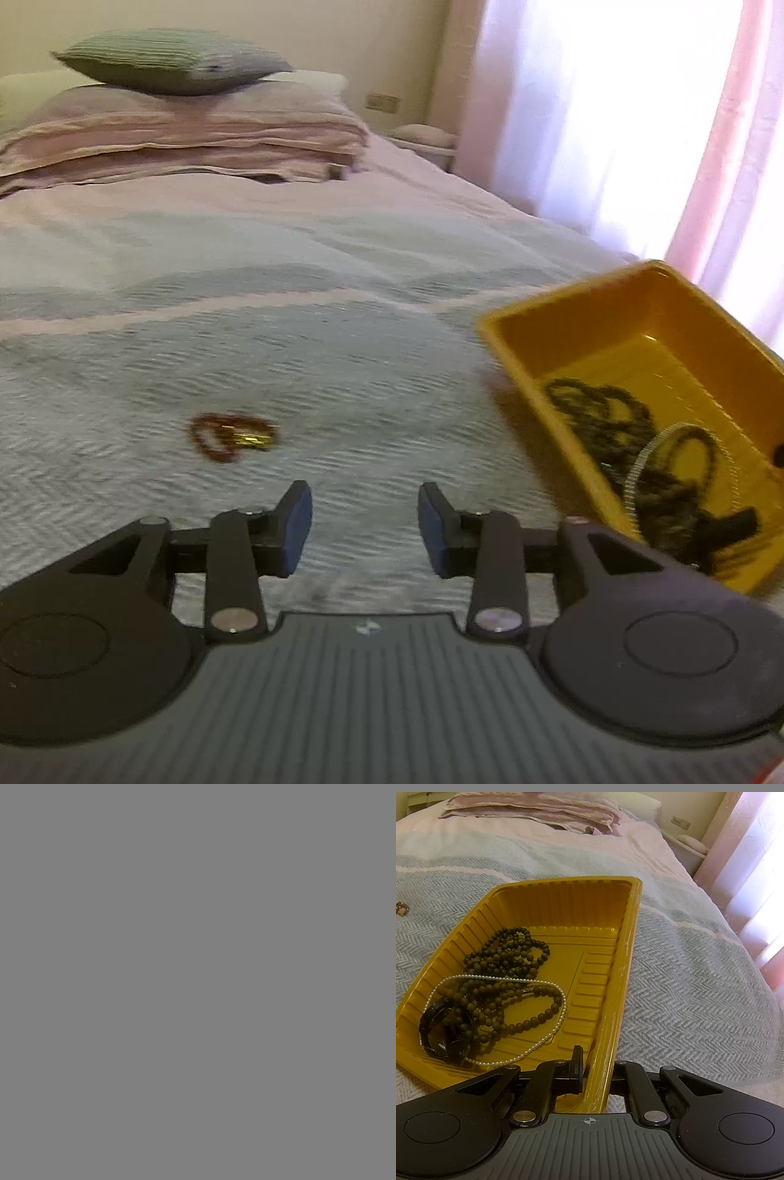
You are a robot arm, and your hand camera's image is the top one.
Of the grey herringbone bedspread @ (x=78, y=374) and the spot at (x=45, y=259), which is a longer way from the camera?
spot at (x=45, y=259)
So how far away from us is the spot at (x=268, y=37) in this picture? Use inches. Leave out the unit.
55.0
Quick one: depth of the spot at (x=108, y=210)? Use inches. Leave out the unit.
19.1
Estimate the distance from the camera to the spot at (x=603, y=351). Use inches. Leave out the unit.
14.7
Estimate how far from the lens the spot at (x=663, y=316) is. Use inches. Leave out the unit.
14.2
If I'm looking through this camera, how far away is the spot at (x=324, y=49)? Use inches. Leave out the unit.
60.9
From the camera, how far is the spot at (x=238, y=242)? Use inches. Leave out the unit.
16.9
